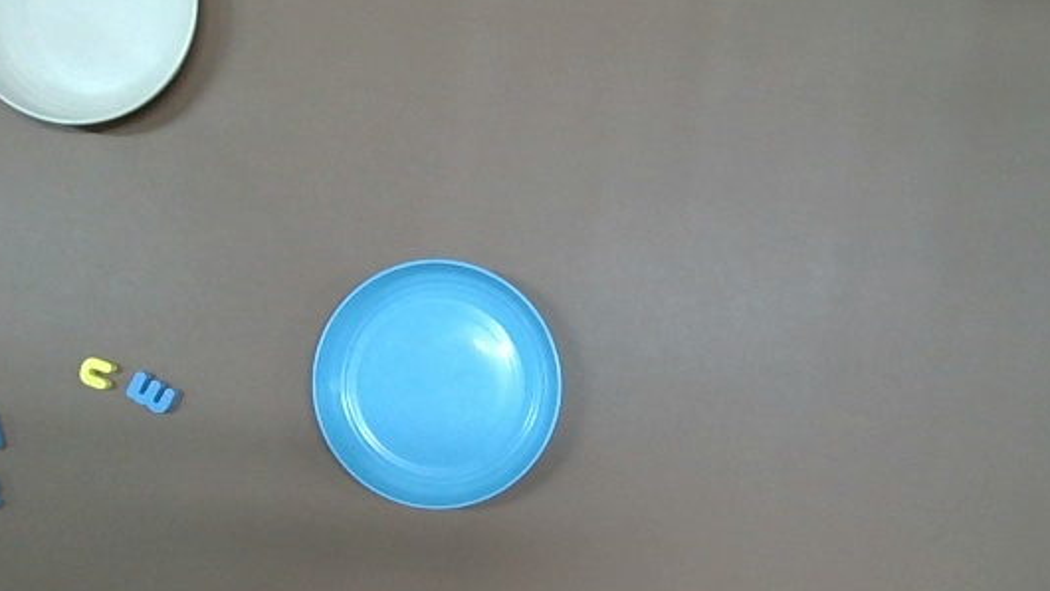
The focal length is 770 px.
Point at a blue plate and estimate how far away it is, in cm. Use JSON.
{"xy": [436, 357], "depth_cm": 62.6}
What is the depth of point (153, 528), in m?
0.641
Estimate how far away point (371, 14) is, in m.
0.621
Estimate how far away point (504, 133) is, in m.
0.623
